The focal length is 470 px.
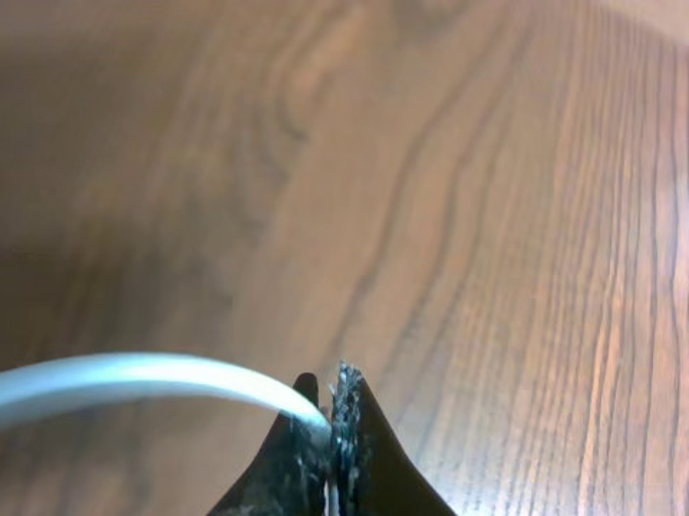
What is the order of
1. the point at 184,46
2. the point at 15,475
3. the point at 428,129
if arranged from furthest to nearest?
the point at 428,129, the point at 184,46, the point at 15,475

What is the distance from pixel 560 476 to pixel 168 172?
0.218 m

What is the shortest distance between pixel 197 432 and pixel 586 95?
288 mm

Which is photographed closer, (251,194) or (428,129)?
(251,194)

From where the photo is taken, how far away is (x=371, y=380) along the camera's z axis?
19.8 cm

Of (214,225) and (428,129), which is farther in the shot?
(428,129)

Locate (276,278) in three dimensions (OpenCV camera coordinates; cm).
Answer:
(-3.0, 0.9, 20.1)

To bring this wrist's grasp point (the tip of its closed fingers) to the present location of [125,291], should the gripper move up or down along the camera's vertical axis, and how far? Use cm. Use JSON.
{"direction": "up", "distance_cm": 2.1}

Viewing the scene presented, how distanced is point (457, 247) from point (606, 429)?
108 millimetres

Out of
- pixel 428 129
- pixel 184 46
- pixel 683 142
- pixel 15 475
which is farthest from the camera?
pixel 683 142

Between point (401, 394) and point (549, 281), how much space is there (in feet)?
0.326

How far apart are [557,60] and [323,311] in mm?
223

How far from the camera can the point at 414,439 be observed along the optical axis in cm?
19.5

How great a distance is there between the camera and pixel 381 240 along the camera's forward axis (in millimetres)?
221

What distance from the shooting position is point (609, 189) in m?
0.271

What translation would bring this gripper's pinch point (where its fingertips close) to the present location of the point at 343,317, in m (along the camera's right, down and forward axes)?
(0.005, -0.009, 0.109)

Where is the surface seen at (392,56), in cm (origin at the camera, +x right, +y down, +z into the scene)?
(2.6, -11.2, 26.0)

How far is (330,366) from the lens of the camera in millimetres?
195

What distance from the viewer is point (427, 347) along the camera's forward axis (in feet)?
0.688

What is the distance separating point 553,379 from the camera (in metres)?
0.222

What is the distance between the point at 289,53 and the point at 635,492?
26.7cm

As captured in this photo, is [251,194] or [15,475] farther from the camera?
[251,194]

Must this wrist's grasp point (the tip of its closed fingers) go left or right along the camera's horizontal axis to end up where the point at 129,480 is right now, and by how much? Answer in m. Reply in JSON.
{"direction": "left", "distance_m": 0.072}

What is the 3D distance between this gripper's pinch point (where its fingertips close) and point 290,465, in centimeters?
3.5

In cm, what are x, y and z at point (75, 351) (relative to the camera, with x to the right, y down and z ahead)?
(-10.2, 3.6, 17.0)

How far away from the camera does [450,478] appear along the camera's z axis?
0.194 metres

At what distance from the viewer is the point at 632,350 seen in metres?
0.239
